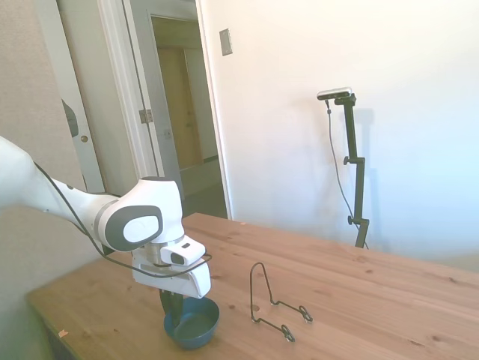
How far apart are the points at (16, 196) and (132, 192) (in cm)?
19.1
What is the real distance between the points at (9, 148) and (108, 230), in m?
0.196
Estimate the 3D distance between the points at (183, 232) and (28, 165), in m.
0.317
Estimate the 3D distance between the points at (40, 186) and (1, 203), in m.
0.108
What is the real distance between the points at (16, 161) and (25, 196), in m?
0.070
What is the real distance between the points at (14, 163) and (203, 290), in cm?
40.0
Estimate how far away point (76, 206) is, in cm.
58.0
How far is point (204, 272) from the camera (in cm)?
62.1
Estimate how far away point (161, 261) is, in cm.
61.4
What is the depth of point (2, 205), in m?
0.414
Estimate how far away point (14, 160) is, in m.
0.403
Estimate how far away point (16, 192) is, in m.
0.414
